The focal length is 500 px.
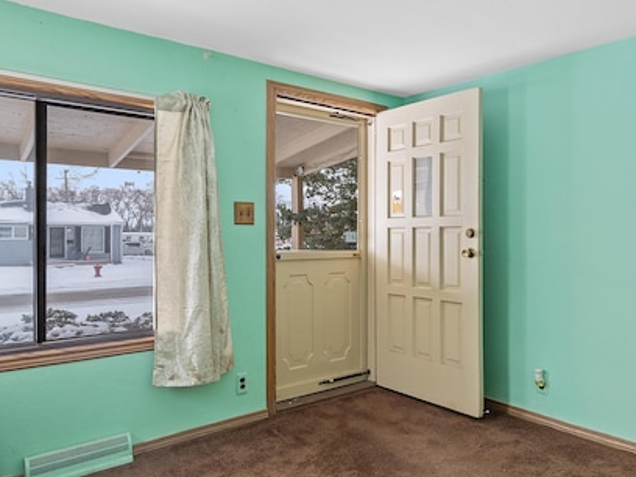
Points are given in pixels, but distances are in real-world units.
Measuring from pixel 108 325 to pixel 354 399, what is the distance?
1750mm

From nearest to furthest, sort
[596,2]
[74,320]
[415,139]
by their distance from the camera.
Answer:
1. [596,2]
2. [74,320]
3. [415,139]

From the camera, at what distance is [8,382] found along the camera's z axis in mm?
2442

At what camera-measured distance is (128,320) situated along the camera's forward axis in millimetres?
2931

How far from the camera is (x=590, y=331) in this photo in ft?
9.42

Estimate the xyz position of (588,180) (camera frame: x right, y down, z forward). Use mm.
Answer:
(1587, -343, 2862)

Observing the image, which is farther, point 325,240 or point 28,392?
point 325,240

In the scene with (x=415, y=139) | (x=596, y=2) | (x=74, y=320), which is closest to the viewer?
(x=596, y=2)

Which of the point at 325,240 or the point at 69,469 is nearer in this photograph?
the point at 69,469

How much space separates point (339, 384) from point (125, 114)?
2423mm

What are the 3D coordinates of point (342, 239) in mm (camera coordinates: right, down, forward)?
(199, 3, 4013)

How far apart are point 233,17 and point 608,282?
98.5 inches

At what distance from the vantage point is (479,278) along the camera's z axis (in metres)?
3.14

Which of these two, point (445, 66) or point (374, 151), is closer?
point (445, 66)

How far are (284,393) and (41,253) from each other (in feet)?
6.04

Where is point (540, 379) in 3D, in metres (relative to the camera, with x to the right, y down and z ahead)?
(1.39, 0.88, 3.10)

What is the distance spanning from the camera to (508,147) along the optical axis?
327 centimetres

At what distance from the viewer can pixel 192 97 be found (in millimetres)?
2867

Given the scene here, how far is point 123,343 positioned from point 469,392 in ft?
6.88

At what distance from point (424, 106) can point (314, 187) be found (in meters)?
1.02

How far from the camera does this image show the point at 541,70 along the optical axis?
308 cm

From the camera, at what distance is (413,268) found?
3567 millimetres

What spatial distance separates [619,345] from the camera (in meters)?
2.74
